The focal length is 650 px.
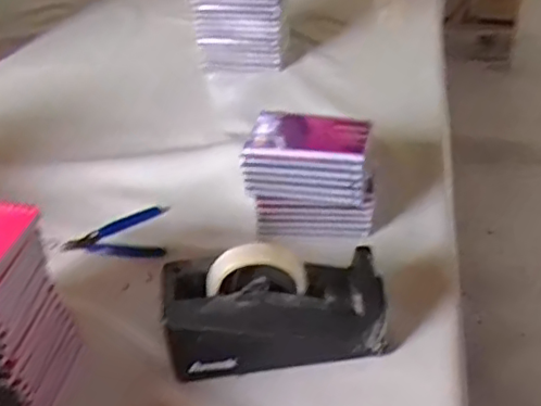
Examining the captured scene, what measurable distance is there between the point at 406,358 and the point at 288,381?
0.371 ft

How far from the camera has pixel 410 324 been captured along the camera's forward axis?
699 mm

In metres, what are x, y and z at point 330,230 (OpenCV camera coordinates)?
(0.068, 0.032, 0.737)

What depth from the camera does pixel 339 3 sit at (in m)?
1.123

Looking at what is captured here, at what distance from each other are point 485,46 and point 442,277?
7.092 feet

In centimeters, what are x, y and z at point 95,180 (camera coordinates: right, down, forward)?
(-22.9, -2.8, 86.5)

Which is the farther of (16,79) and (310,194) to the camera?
(16,79)

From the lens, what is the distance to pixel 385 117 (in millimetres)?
1054

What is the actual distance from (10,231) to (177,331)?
15.9cm

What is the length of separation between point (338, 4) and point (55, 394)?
0.801 meters

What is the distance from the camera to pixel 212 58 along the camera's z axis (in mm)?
1040

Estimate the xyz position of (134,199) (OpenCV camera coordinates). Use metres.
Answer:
(-0.171, -0.004, 0.827)

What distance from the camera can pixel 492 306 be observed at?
1747mm

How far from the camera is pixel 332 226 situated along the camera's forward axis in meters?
0.732

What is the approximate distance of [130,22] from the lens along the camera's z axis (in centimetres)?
116.0

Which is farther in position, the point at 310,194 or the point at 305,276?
the point at 310,194

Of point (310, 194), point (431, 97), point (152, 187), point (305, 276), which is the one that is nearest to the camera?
point (305, 276)

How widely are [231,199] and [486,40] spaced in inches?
85.72

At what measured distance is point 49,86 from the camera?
1.083m

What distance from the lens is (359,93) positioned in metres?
1.054

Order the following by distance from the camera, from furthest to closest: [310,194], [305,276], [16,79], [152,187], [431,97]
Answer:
[16,79]
[431,97]
[152,187]
[310,194]
[305,276]

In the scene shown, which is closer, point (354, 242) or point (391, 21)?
point (354, 242)

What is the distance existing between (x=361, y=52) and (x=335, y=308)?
1.989 ft
